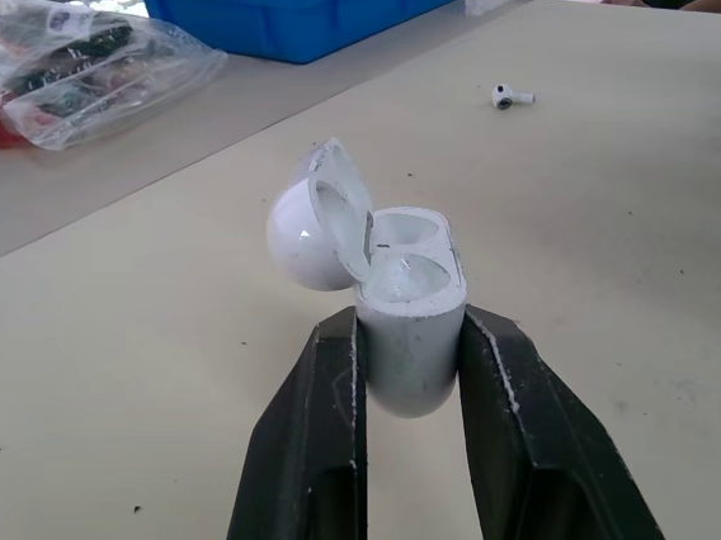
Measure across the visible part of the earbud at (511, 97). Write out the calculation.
Physical size ≈ 3.1 cm
Opposite edges: (491, 97), (535, 97)
Size in the image = 535 - 491 = 44 px
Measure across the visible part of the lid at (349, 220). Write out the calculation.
Physical size ≈ 2.4 cm
Opposite edges: (320, 147), (369, 269)
Size in the image = sqrt((369 - 320)^2 + (269 - 147)^2) = 131 px
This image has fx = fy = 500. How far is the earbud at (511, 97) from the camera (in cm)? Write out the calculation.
Distance from the camera = focal length * physical size / size in the image = 500 * 3.1 / 44 = 35.2 cm
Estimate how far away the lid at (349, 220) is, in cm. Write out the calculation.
Distance from the camera = focal length * physical size / size in the image = 500 * 2.4 / 131 = 9.2 cm
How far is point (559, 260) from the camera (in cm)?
21.2
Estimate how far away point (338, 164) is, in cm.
10.0
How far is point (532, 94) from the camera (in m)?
0.34
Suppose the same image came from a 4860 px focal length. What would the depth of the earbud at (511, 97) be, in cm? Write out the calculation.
Distance from the camera = focal length * physical size / size in the image = 4860 * 3.1 / 44 = 342.4 cm
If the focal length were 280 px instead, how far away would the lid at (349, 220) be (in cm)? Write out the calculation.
Distance from the camera = focal length * physical size / size in the image = 280 * 2.4 / 131 = 5.1 cm
